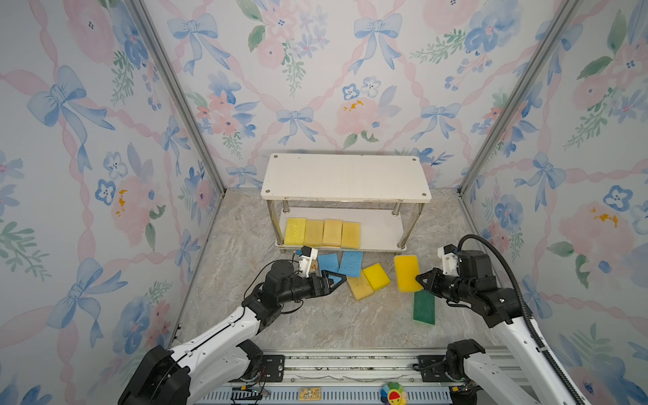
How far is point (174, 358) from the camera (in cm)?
43.8
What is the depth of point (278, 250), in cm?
100.4
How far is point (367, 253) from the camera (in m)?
1.007
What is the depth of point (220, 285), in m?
0.926
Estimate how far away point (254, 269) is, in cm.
96.5
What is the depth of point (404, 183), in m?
0.774
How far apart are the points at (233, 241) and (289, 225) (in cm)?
25.2
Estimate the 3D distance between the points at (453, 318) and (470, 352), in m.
0.210
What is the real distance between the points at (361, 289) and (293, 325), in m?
0.265
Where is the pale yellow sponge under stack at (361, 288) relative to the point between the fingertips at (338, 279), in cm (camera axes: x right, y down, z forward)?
8.7, 6.7, 14.3
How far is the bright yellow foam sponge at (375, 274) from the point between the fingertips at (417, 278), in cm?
19.3
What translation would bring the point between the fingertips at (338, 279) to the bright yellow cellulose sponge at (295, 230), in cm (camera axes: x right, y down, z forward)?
-15.8, -13.4, 22.8
